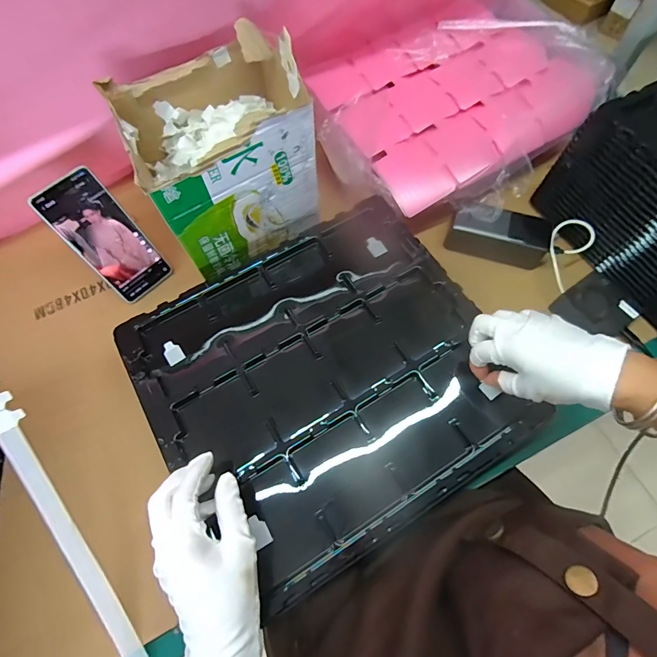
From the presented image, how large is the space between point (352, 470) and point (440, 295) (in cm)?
22.1

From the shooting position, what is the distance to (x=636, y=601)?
211 mm

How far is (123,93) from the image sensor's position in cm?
40.6

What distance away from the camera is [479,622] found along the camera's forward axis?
24.8 cm

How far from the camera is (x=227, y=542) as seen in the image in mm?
313

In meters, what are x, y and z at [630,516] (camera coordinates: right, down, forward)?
(0.885, 0.550, 1.133)

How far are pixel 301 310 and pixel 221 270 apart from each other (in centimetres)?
13.2

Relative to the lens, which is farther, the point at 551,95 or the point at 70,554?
the point at 551,95

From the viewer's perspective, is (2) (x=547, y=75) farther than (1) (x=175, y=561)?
Yes

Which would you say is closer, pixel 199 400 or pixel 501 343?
pixel 501 343

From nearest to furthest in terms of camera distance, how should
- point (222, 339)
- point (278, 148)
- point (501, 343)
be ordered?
point (501, 343)
point (278, 148)
point (222, 339)

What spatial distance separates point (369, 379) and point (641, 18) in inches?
26.33

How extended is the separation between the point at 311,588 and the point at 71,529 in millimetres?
240

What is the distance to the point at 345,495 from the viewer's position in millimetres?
381

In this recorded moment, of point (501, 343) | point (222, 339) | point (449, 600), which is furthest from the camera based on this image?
point (222, 339)

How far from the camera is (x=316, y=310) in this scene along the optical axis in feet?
1.509

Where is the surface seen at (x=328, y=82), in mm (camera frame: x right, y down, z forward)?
(0, -371, 581)

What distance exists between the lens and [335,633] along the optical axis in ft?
1.122

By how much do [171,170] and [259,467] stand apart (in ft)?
1.143

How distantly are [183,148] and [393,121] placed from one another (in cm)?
28.8

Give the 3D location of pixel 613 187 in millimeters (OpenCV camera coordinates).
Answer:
(355, -175, 481)

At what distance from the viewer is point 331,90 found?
57.9 cm

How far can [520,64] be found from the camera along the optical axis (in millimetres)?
570
